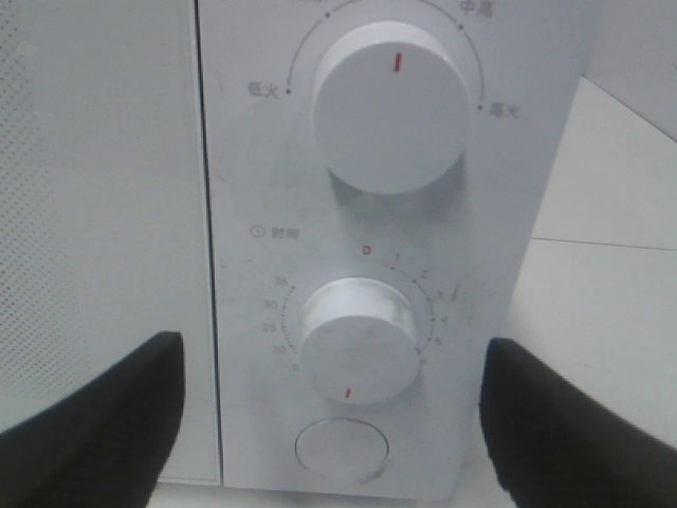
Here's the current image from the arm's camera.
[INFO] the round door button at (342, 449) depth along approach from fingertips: 5.8cm
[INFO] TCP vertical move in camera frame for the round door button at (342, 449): Down
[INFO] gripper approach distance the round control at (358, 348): 3.1cm
